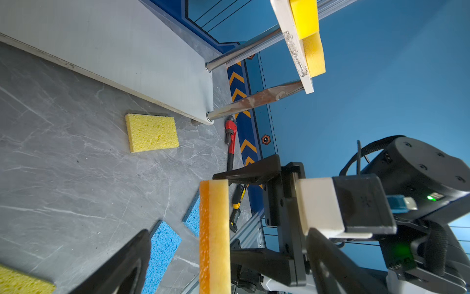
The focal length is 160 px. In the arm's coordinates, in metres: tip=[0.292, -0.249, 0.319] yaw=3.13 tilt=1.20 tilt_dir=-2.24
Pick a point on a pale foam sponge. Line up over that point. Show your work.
Pale foam sponge: pixel (214, 237)
Where the gripper would land: (60, 222)
Error right in the image: about 0.014 m
Error up in the image: about -0.003 m
Image right, in the arm's axes = (cos(yaw), sin(yaw)) = (cos(3.13), sin(3.13)) = (-1.000, 0.012)
Image up, in the arm's axes = (-sin(yaw), cos(yaw)) = (-0.012, -1.000)
Move = error right * image right + error up * image up = 0.014 * (-1.000, 0.012) + (-0.003) * (-0.012, -1.000) = (-0.014, 0.003) m
Goal = tip + move = (0.292, -0.249) + (-0.014, 0.003) = (0.278, -0.246) m
Distance to move = sqrt((-0.014)^2 + 0.003^2) = 0.014 m
Lined up before the move (within 0.02 m)? 0.014 < 0.02, so yes
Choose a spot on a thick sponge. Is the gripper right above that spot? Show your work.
Thick sponge: pixel (312, 42)
Where the gripper would land: (60, 222)
Error right in the image: about 0.163 m
Error up in the image: about 0.270 m
Image right, in the arm's axes = (cos(yaw), sin(yaw)) = (cos(3.13), sin(3.13)) = (-1.000, 0.012)
Image up, in the arm's axes = (-sin(yaw), cos(yaw)) = (-0.012, -1.000)
Move = error right * image right + error up * image up = 0.163 * (-1.000, 0.012) + 0.270 * (-0.012, -1.000) = (-0.166, -0.268) m
Goal = tip + move = (0.292, -0.249) + (-0.166, -0.268) = (0.126, -0.517) m
Distance to move = sqrt((-0.166)^2 + (-0.268)^2) = 0.315 m
Lined up (within 0.02 m)? 0.315 >= 0.02, so no
